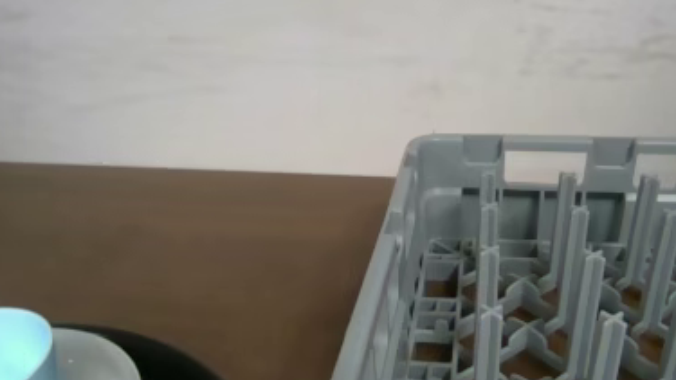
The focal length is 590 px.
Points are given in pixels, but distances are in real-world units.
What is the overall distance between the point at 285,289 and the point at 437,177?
0.480ft

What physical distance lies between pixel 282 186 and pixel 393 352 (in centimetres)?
37.6

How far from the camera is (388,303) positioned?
0.273m

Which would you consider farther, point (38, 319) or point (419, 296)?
point (419, 296)

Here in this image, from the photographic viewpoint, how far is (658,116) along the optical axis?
0.550 metres

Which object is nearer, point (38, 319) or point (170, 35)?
point (38, 319)

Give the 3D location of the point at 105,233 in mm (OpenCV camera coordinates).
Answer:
(-217, 42, 572)

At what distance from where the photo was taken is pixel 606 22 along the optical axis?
0.529m

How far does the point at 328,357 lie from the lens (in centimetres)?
37.8

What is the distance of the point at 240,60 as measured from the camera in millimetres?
635

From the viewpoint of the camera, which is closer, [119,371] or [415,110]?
[119,371]

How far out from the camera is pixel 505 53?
1.849 ft

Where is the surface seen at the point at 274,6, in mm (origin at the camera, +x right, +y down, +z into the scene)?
(-60, -180, 603)

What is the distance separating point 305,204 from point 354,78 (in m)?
0.139

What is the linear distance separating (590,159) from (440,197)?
0.115m

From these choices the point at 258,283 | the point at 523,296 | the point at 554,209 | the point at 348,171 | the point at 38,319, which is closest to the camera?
the point at 38,319

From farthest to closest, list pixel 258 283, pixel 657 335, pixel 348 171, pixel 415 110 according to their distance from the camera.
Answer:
1. pixel 348 171
2. pixel 415 110
3. pixel 258 283
4. pixel 657 335

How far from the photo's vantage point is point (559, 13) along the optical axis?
0.537m

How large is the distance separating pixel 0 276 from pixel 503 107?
48.1cm

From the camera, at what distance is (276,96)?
2.104 ft

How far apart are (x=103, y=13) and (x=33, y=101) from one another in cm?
15.1

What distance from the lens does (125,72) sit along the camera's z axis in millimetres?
674

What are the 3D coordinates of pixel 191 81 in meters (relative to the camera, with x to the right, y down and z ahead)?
(-0.154, -0.115, 0.659)
